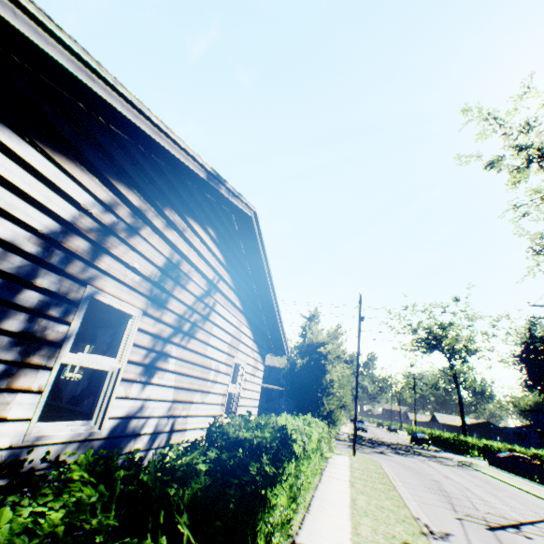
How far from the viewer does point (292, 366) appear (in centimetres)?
1576

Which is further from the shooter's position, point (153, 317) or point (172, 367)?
point (172, 367)

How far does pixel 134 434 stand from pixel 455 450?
52.2 m

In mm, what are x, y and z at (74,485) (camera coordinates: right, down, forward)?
(-1424, 1533, 2094)

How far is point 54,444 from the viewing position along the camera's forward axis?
3025 mm

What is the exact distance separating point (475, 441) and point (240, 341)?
49.4 meters

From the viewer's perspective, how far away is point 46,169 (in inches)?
111

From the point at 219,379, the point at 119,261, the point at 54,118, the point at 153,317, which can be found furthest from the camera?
the point at 219,379

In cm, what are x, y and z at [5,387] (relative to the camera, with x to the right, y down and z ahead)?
(-236, 102, 255)

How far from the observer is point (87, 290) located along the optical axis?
10.9 ft

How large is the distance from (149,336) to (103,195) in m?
2.10

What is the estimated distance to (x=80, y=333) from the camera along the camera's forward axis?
12.6 m

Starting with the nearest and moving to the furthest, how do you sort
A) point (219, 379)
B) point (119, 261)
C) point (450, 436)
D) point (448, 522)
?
point (119, 261) → point (219, 379) → point (448, 522) → point (450, 436)

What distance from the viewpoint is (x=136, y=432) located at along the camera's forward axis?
4224 mm

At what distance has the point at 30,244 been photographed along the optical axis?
2703 millimetres

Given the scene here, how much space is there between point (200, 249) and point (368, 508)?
975 centimetres

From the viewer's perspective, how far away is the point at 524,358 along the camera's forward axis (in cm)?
7785

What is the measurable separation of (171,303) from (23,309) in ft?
7.67

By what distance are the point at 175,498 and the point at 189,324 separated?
3.25 metres

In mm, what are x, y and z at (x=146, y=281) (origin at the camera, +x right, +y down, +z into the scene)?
(-1841, 144, 4290)

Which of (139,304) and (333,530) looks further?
(333,530)

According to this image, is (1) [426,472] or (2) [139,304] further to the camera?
(1) [426,472]

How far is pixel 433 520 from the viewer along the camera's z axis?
9.99m
